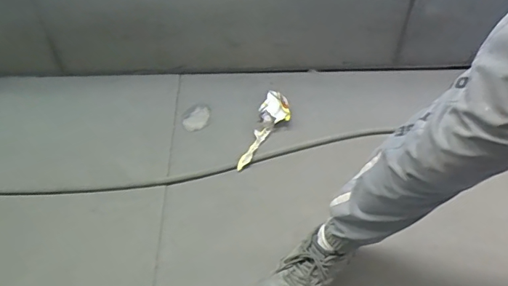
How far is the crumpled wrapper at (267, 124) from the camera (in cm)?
115.1
